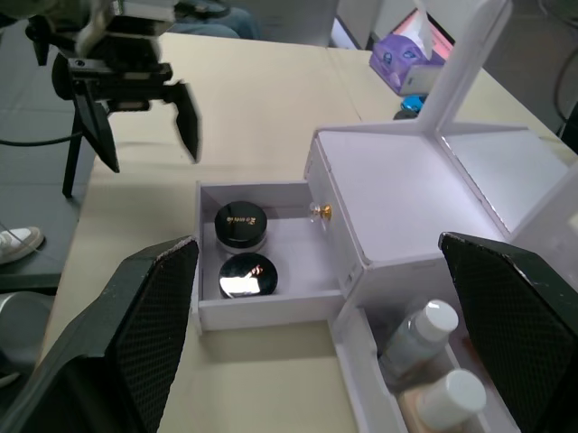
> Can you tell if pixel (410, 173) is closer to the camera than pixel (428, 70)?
Yes.
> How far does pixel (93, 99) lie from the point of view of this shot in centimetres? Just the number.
26.4
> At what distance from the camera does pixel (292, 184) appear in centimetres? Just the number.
37.6
